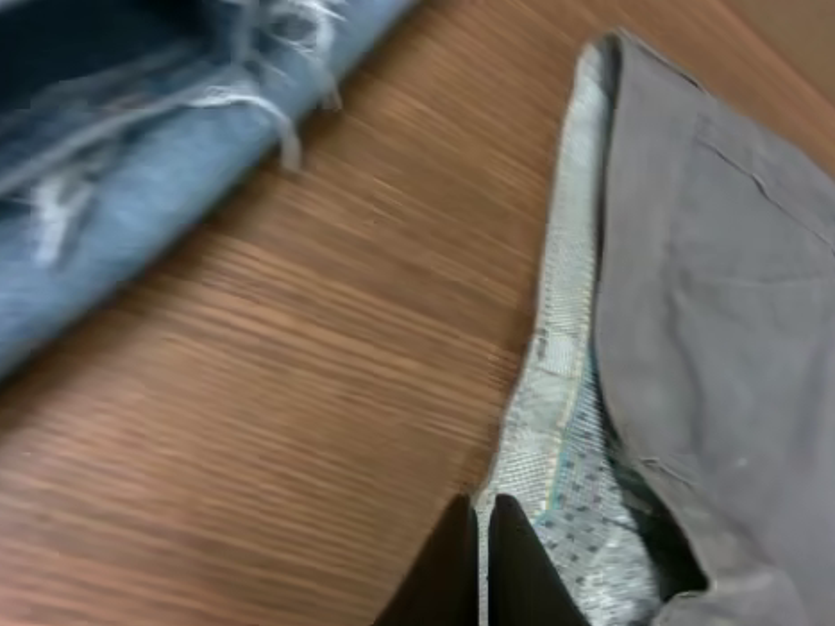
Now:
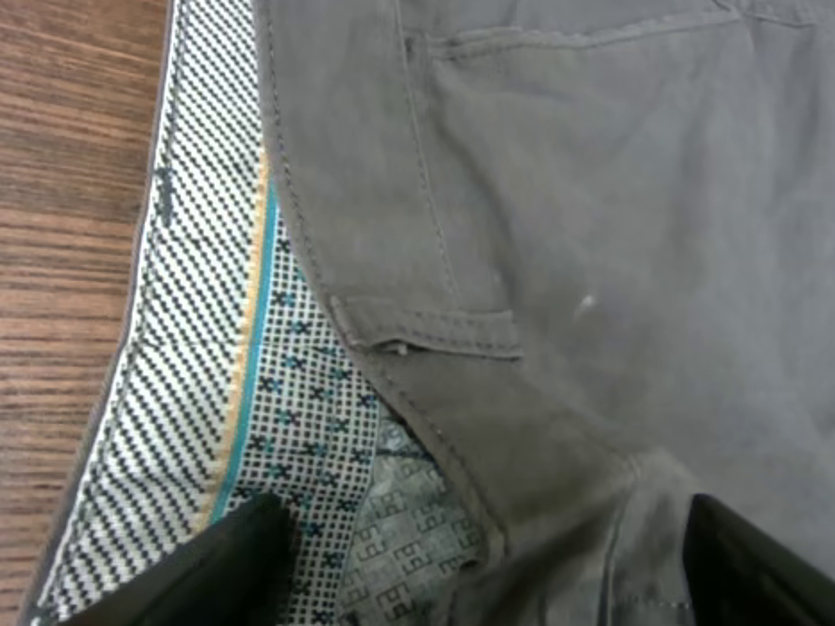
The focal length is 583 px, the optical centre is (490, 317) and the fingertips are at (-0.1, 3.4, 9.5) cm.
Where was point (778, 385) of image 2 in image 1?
out of view
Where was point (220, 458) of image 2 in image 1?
[544, 500]
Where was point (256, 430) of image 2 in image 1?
[560, 489]
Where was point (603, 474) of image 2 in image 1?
[756, 569]
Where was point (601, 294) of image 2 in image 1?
[749, 459]
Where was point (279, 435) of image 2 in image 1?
[570, 496]
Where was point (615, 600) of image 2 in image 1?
out of view
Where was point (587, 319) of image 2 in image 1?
[738, 473]
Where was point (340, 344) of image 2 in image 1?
[605, 451]
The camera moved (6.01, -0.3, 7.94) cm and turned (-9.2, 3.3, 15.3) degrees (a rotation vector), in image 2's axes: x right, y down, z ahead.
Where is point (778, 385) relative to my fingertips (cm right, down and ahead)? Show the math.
Same point in image 1: out of view, so can't triangulate
Depth by eye ≈ 17.0 cm
Right of the camera = (x − centre x) × depth ÷ focal length = (778 − 490) × 17.0 ÷ 583 = 8.4 cm
Down from the camera = (y − centre y) × depth ÷ focal length = (385 − 317) × 17.0 ÷ 583 = 2.0 cm
Offset = (right, down, depth) − fingertips = (8.4, 2.0, 17.0) − (-0.1, 3.4, 9.5) = (8.5, -1.4, 7.5) cm
If I closed now, would that point be between the fingertips? no
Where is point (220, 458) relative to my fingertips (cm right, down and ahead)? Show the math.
Same point in image 1: (544, 500)
Lens distortion: small
Without the rotation = (544, 500) rotated by (9.2, -3.3, -15.3) degrees = (542, 386)
Disparity in x = 542 − 220 = 322 px
Pixels from centre = 542 − 490 = 52 px
Depth = (focal length × move right − pixels from centre × move ahead) ÷ disparity = (583 × 6.01 − 52 × 7.94) ÷ 322 = (3503.83 − 412.88) ÷ 322 = 3090.95 ÷ 322 = 9.6 cm
Right of the camera = (x − centre x) × depth ÷ focal length = (220 − 490) × 9.6 ÷ 583 = -4.4 cm
Down from the camera = (y − centre y) × depth ÷ focal length = (458 − 317) × 9.6 ÷ 583 = 2.3 cm
Offset = (right, down, depth) − fingertips = (-4.4, 2.3, 9.6) − (-0.1, 3.4, 9.5) = (-4.3, -1.1, 0.1) cm
If I closed now, would that point be between the fingertips? maybe
